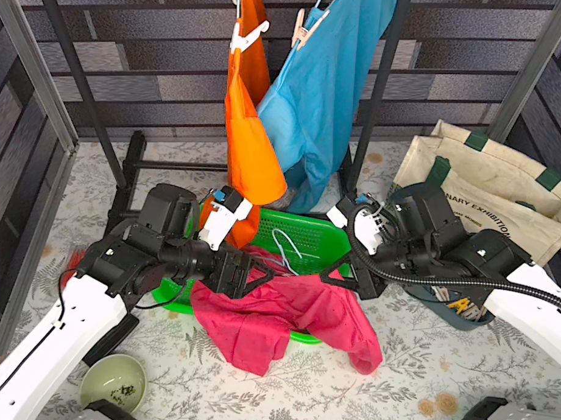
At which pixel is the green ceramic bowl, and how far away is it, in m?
(109, 379), 0.817 m
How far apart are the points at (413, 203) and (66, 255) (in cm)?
77.6
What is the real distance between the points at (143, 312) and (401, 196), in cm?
60.2
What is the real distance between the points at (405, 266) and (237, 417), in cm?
43.7
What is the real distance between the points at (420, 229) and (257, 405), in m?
0.468
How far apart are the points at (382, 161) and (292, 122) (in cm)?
59.5
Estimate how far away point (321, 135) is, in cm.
78.9
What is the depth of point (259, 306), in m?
0.903
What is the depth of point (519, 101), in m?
1.137
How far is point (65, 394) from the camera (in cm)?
81.9
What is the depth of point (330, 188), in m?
1.133
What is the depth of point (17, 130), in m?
1.019
